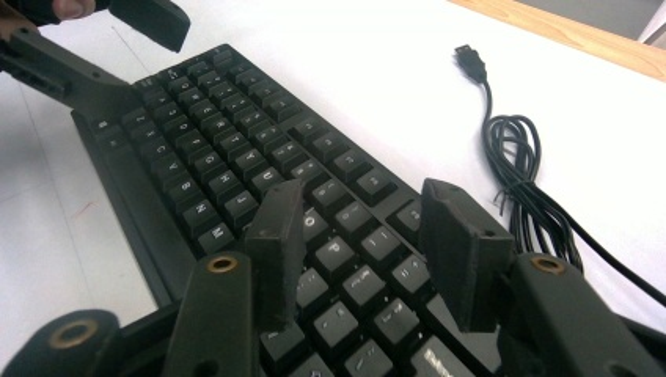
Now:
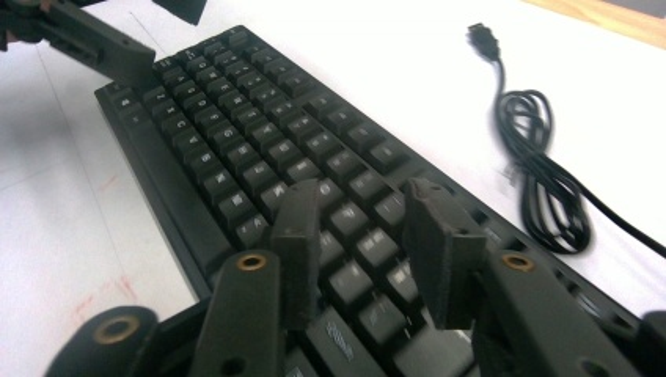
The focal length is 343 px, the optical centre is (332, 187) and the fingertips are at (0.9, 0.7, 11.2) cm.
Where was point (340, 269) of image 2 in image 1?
[324, 309]
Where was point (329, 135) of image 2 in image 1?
[314, 163]
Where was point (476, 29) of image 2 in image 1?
[463, 51]
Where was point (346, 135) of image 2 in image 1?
[332, 163]
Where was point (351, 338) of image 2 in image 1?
out of view
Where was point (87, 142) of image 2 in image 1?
[60, 166]
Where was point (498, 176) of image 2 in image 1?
[488, 205]
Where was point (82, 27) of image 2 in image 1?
[47, 59]
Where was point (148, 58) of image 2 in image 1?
[121, 90]
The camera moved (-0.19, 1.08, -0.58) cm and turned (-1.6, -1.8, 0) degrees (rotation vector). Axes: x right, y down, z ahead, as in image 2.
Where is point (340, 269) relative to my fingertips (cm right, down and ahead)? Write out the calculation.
In image 1: (324, 309)
Lens distortion: small
With the camera's turn undone = (324, 309) rotated by (1.6, 1.8, 0) degrees = (335, 298)
Shift in y = 298 - 269 = 29 px
Pixels from centre = 298 - 187 = 111 px
Depth = (focal length * move down - pixels from centre * move ahead) / shift = (343 * 1.08 - 111 * (-0.58)) / 29 = (370.44 - (-64.38)) / 29 = 434.82 / 29 = 15.0 cm
Right of the camera = (x - centre x) * depth / focal length = (340 - 332) * 15.0 / 343 = 0.3 cm
Down from the camera = (y - centre y) * depth / focal length = (269 - 187) * 15.0 / 343 = 3.6 cm
Offset = (right, down, depth) - fingertips = (0.3, 3.6, 15.0) - (0.9, 0.7, 11.2) = (-0.6, 2.9, 3.8) cm
Between the fingers? no
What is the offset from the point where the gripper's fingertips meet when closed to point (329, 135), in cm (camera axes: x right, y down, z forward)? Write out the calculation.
In image 1: (314, 163)
Lens distortion: small
With the camera's turn undone = (314, 163) rotated by (1.6, 1.8, 0) degrees = (325, 153)
Shift in y = 153 - 135 = 18 px
Pixels from centre = 153 - 187 = -34 px
Depth = (focal length * move down - pixels from centre * move ahead) / shift = (343 * 1.08 - (-34) * (-0.58)) / 18 = (370.44 - 19.72) / 18 = 350.72 / 18 = 19.5 cm
Right of the camera = (x - centre x) * depth / focal length = (329 - 332) * 19.5 / 343 = -0.2 cm
Down from the camera = (y - centre y) * depth / focal length = (135 - 187) * 19.5 / 343 = -3.0 cm
Offset = (right, down, depth) - fingertips = (-0.2, -3.0, 19.5) - (0.9, 0.7, 11.2) = (-1.1, -3.7, 8.3) cm
Between the fingers? no
